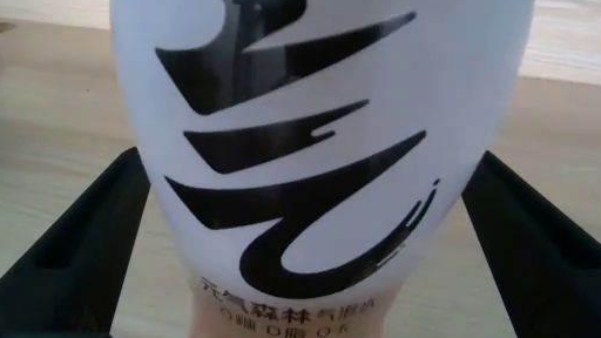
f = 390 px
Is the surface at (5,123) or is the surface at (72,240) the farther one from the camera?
the surface at (5,123)
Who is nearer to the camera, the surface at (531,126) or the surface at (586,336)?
the surface at (586,336)
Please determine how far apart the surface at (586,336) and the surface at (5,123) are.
37.6 cm
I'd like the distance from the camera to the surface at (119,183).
9.6 cm
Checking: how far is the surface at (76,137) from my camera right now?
28.8 cm
